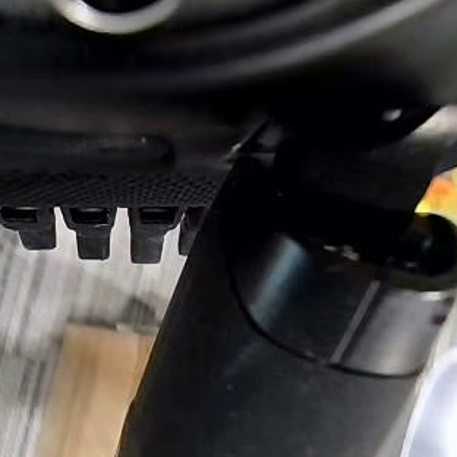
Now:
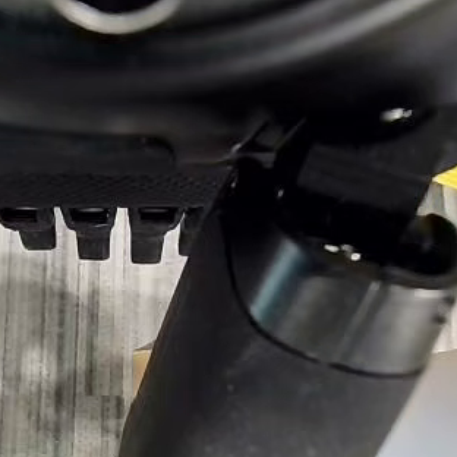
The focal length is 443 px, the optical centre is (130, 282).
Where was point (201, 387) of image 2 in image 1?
on the gripper
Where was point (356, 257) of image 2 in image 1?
on the gripper
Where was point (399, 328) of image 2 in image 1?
on the gripper
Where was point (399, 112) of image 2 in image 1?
on the gripper
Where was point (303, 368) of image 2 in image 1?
on the gripper
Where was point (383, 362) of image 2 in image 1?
on the gripper
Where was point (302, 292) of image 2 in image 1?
on the gripper
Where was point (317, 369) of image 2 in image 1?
on the gripper
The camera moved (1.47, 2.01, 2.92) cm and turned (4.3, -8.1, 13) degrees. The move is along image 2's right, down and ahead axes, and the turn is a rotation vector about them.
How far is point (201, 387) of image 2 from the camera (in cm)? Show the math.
Same point in image 1: it moves with the camera, so can't triangulate
Depth: about 7.4 cm
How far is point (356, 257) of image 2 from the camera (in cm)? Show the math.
Same point in image 1: it moves with the camera, so can't triangulate
Depth: about 5.9 cm
